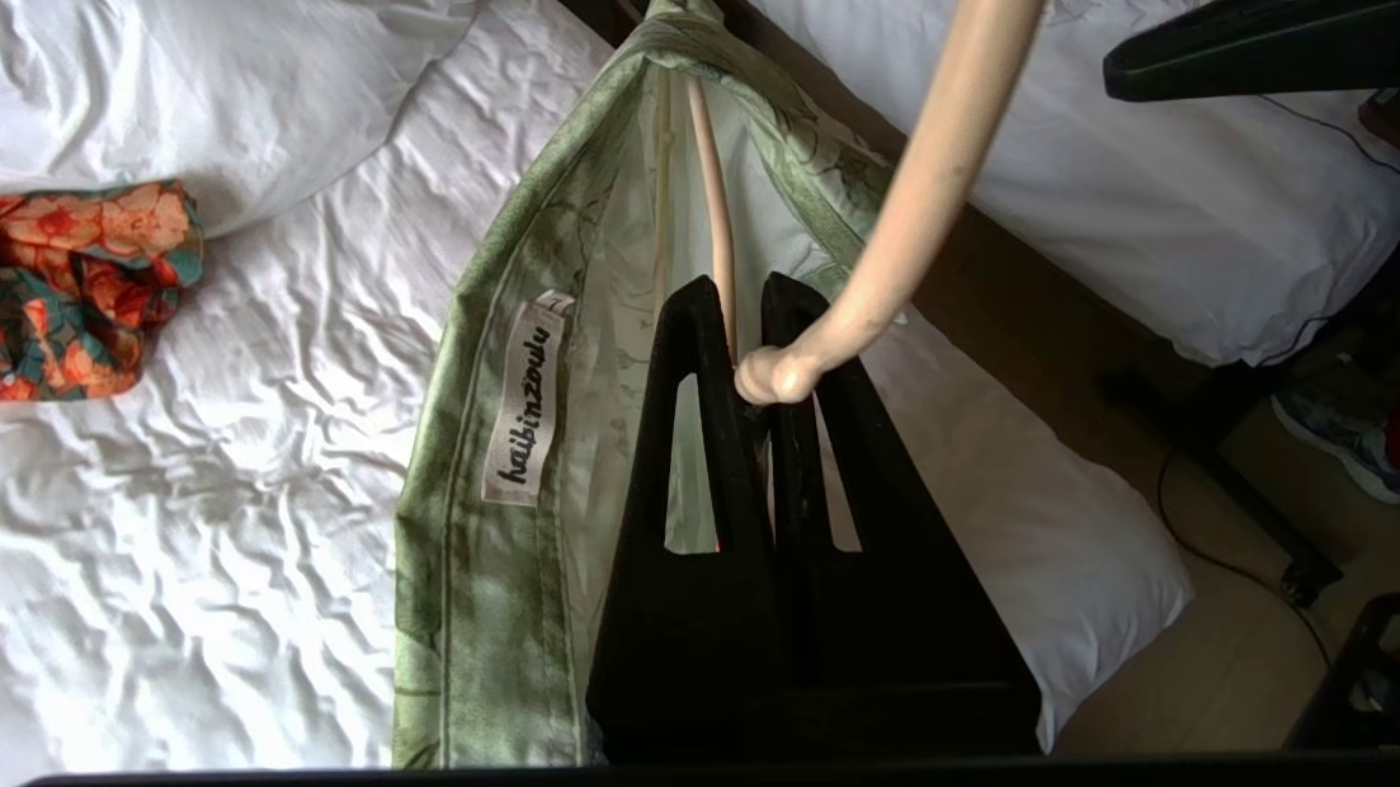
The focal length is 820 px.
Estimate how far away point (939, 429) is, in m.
0.901
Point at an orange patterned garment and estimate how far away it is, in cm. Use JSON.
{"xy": [75, 264], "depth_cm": 86.9}
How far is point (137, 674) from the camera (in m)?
0.763
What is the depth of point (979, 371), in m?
0.957
